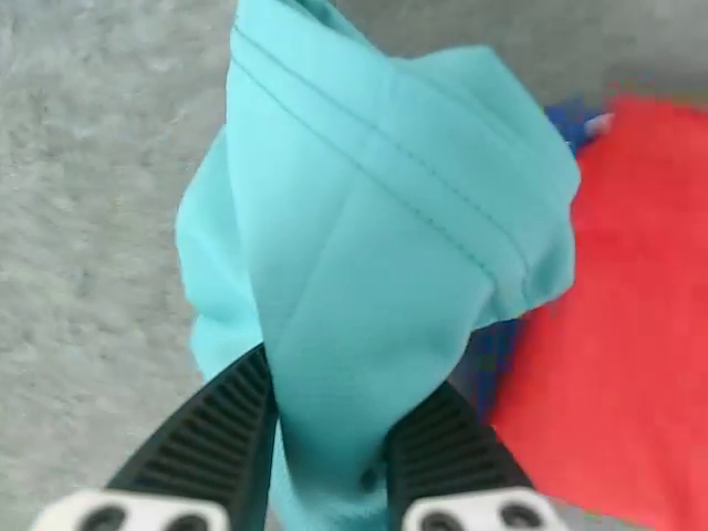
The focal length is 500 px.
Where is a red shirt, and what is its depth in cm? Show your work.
Pixel: (620, 321)
Edge pixels: (599, 135), (599, 510)
Span in pixels = 510 − 135 = 375 px
True span ≈ 16.3 cm
Distance from the camera = focal length × true span / span in pixels = 500 × 16.3 / 375 = 21.7 cm
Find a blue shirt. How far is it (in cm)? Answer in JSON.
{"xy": [495, 354], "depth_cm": 21.7}
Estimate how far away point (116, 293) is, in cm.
24.0
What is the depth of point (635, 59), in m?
0.22
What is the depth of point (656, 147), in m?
0.20
